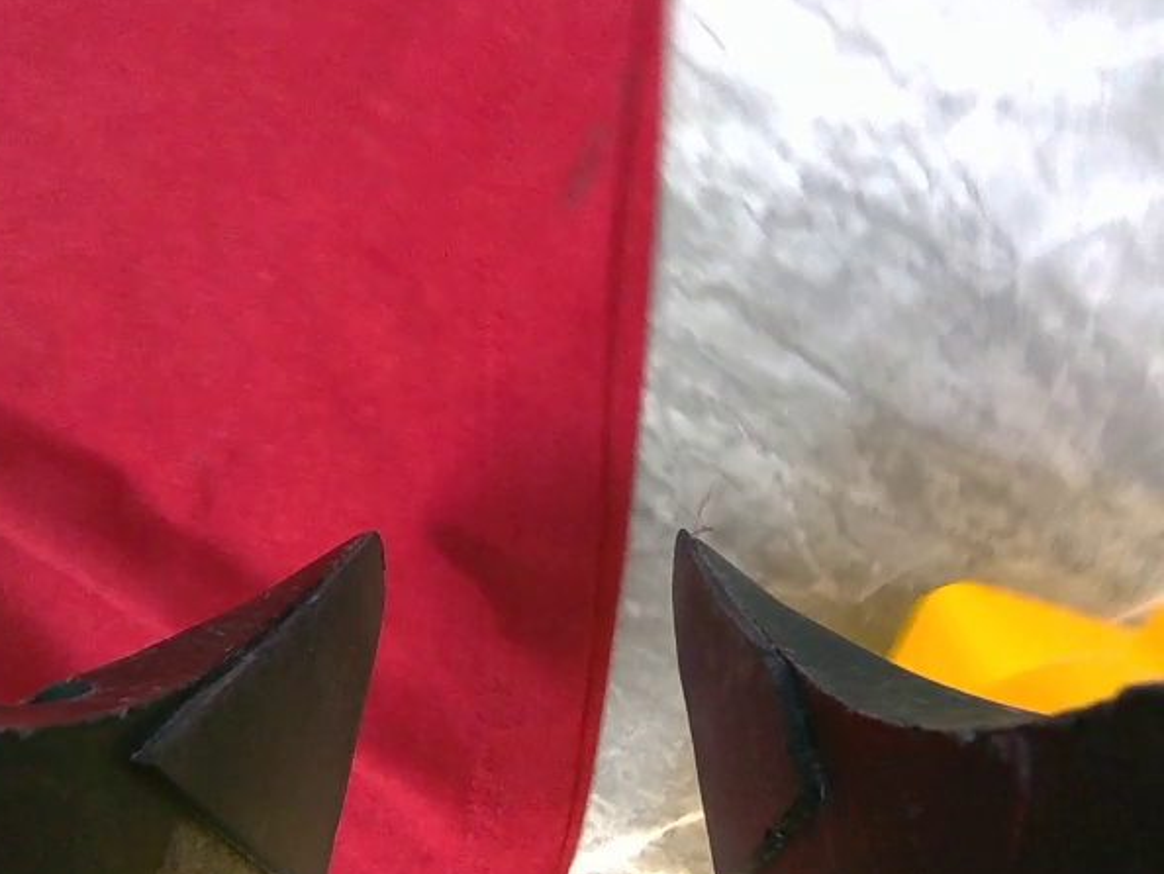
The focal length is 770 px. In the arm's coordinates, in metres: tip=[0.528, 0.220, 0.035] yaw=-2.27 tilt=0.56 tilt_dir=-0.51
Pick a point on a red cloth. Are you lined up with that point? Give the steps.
Red cloth: at (277, 269)
Going straight down, the gripper lands at: (536, 522)
Error right in the picture ~ -0.051 m
Error up in the picture ~ 0.053 m
Picture right, in the arm's axes = (cos(yaw), sin(yaw)) = (cos(-2.27), sin(-2.27)) = (-0.644, -0.765)
Picture up, in the arm's axes = (-sin(yaw), cos(yaw)) = (0.765, -0.644)
Move = error right * picture right + error up * picture up = -0.051 * (-0.644, -0.765) + 0.053 * (0.765, -0.644) = (0.073, 0.005) m
New position = tip + move = (0.528, 0.220) + (0.073, 0.005) = (0.601, 0.225) m
Length of the move = sqrt(0.073**2 + 0.005**2) = 0.073 m
Lined up (within 0.02 m)? 0.073 >= 0.02, so no
